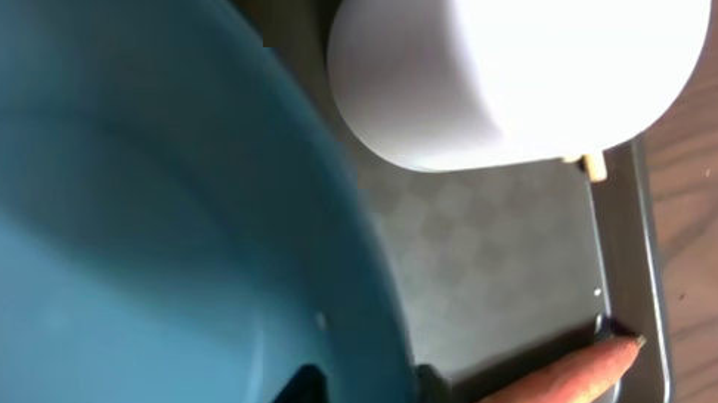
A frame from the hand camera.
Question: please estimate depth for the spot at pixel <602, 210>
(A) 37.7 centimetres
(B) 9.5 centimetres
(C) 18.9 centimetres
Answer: C

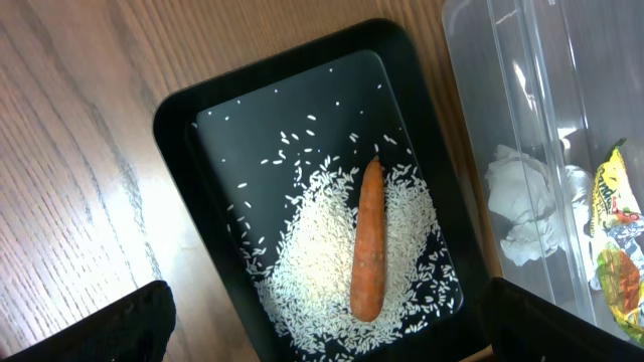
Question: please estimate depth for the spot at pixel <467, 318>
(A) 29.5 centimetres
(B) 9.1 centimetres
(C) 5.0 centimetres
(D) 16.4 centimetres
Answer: A

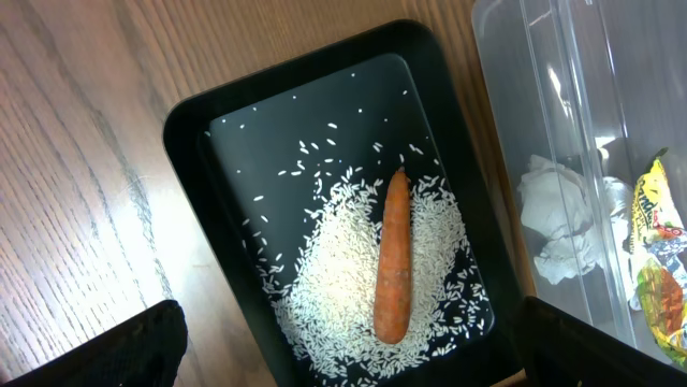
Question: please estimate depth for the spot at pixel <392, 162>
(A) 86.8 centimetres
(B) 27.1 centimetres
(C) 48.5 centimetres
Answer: B

